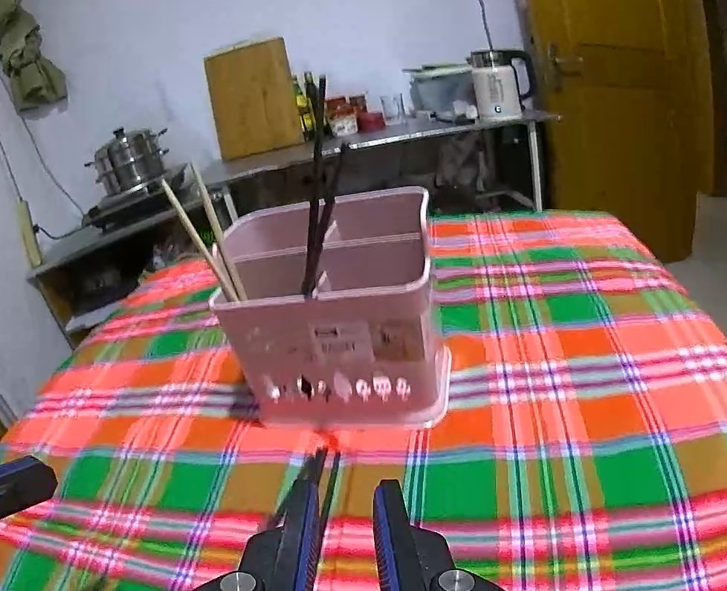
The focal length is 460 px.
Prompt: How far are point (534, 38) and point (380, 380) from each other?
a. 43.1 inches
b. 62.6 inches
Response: b

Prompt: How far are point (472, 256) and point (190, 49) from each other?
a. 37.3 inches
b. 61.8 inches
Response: b

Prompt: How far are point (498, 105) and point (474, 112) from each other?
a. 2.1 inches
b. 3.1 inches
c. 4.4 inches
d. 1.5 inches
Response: c

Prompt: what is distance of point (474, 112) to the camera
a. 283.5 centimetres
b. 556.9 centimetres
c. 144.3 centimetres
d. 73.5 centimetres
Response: c

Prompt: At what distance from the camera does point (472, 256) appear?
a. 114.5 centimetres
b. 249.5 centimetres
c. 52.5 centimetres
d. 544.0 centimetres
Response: c

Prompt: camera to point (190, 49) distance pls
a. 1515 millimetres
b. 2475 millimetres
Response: a

